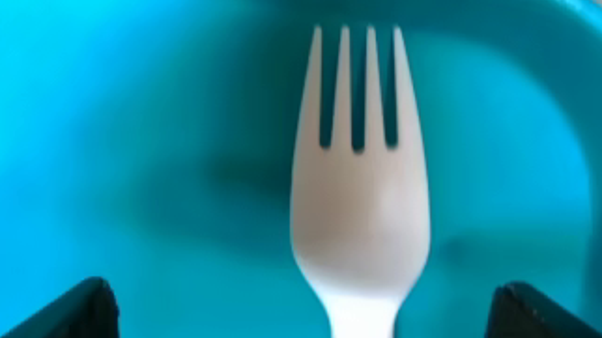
How much up-down offset separates the white fork from the TCP's approach line in the tool frame in cm? Positive means up. 0.7
Which side would I find the white fork on relative to my fingers, left or right? right
how far till the fingertips are even with the white fork
[cm] 2.4
